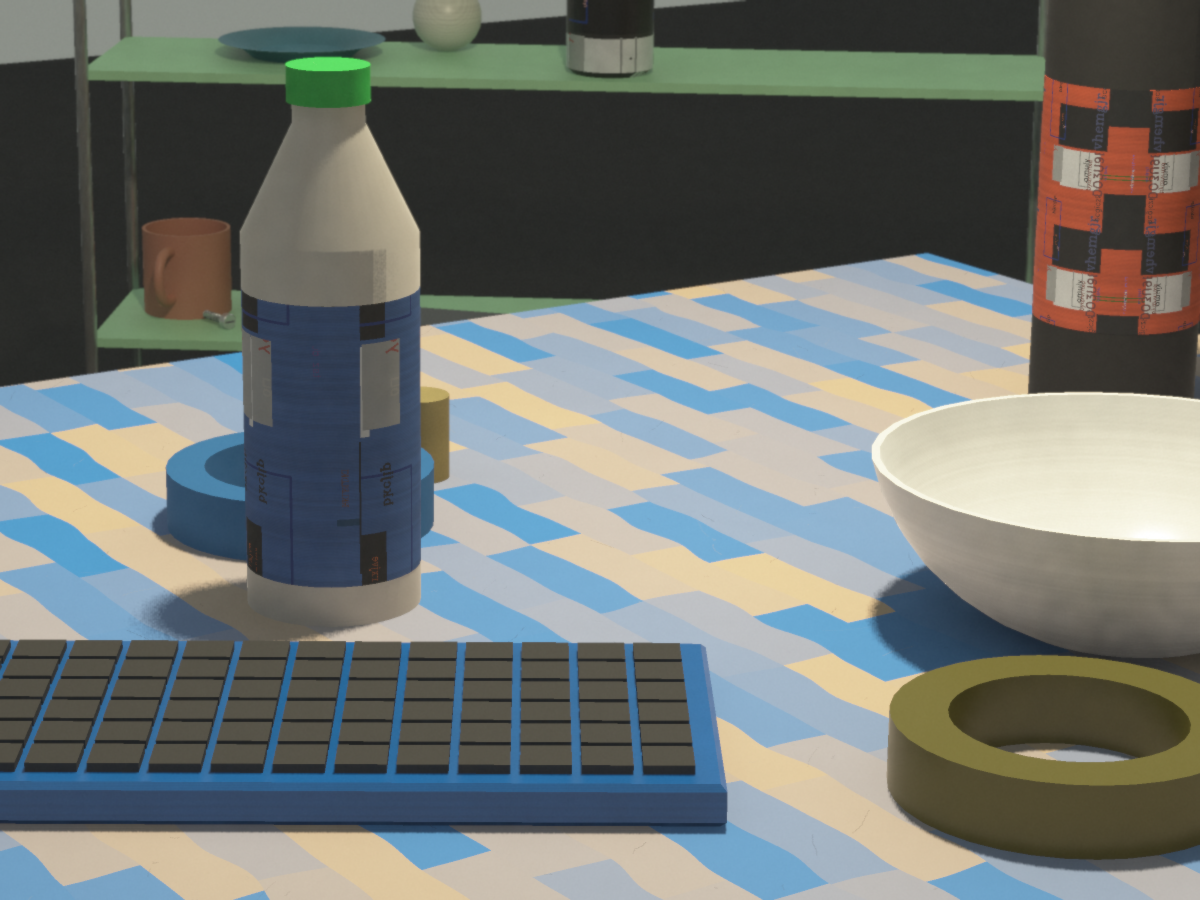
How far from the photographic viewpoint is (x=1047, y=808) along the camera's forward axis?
0.936m

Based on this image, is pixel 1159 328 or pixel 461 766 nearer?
pixel 461 766

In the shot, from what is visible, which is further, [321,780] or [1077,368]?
[1077,368]

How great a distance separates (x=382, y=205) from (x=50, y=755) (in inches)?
9.69

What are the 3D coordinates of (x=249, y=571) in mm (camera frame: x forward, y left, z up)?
(1146, 129, -45)

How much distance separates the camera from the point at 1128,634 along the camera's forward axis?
1.077 m

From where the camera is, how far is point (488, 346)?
1.523 m

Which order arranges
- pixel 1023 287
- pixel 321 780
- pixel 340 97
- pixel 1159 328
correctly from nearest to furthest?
pixel 321 780
pixel 340 97
pixel 1159 328
pixel 1023 287

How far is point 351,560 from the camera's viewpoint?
3.688ft

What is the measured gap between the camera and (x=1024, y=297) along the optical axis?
1.635 metres

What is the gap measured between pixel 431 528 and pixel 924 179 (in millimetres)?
3900

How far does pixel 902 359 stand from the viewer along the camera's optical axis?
1.509 meters

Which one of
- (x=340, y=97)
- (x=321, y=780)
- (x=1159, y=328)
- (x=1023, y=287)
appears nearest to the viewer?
(x=321, y=780)

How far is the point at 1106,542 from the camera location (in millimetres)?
1045

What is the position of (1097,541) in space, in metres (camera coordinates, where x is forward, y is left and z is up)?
(1.046, -0.167, -0.031)

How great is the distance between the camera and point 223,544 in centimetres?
120.4

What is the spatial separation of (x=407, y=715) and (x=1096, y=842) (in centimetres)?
22.2

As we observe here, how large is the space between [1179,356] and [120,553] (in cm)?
49.7

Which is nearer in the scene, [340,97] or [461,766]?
[461,766]

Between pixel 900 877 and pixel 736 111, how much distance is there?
4.783 metres

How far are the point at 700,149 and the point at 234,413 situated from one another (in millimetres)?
3937

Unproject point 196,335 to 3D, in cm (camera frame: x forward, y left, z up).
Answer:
(296.5, 38.3, 10.9)

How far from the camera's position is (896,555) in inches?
47.94
